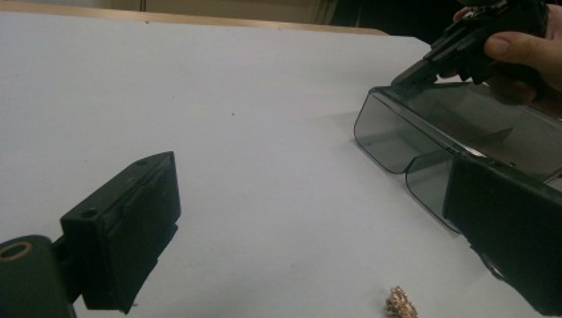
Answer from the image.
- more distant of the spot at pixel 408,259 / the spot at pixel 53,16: The spot at pixel 53,16.
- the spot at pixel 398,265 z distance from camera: 16 centimetres.
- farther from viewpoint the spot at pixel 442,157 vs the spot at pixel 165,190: The spot at pixel 442,157.
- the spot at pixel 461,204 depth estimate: 8 centimetres.
